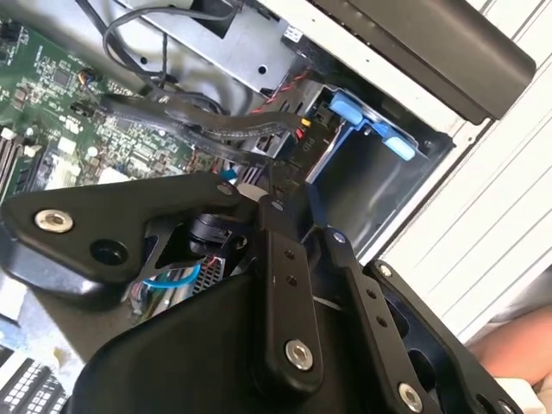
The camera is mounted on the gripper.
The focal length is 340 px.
nearer of point [31, 264] and point [166, 158]	Point [31, 264].
distance camera to point [284, 306]	2.9 inches.
range to point [494, 348]	23.3 inches.
camera range to point [29, 24]	10.7 inches.
point [269, 362] depth (from camera)	2.4 inches.
